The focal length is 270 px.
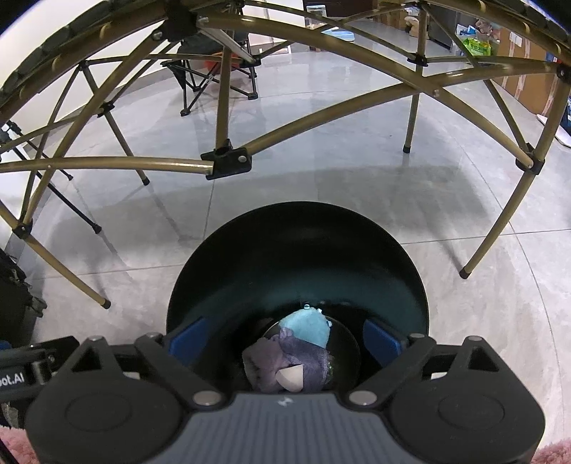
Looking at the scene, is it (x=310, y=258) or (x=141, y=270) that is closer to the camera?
(x=310, y=258)

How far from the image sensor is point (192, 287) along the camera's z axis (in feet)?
0.785

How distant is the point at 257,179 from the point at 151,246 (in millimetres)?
325

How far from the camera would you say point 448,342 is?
0.410 metres

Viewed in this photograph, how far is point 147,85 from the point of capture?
1447 mm

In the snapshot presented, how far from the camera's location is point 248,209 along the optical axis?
0.627m

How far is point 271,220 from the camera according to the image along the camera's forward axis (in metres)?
0.264

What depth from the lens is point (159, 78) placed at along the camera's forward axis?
4.671 ft

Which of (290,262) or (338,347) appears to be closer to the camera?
(290,262)

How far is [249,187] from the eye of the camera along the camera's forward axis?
669mm

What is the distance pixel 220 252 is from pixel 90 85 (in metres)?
0.617

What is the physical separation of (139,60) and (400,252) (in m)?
0.277

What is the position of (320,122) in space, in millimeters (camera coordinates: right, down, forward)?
(31, -123, 218)

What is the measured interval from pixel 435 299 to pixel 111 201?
959 millimetres

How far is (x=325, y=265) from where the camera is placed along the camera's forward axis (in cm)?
30.6

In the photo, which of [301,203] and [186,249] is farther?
[186,249]

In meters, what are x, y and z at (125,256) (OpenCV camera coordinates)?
(-0.418, -0.003, 0.598)

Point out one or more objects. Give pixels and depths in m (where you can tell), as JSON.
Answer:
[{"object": "black round bin", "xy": [296, 250], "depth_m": 0.295}, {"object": "folding chair", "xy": [211, 71]}]
